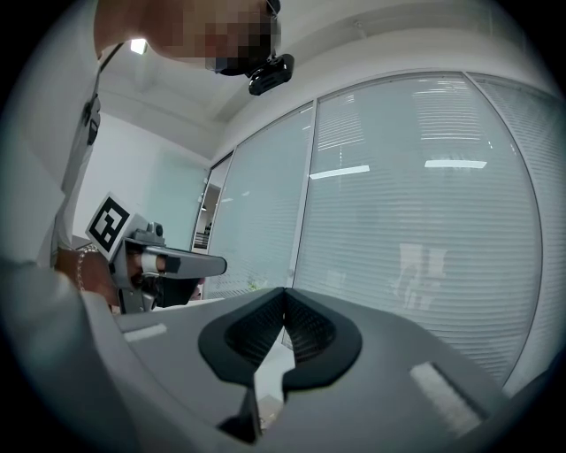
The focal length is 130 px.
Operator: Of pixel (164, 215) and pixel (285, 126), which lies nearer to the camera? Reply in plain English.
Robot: Pixel (285, 126) is closer to the camera.
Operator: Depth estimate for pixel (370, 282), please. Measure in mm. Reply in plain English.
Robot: 409 mm or so.
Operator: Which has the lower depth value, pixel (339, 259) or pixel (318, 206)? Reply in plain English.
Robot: It's pixel (339, 259).
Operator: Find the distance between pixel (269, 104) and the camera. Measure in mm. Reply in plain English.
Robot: Its depth is about 1317 mm.
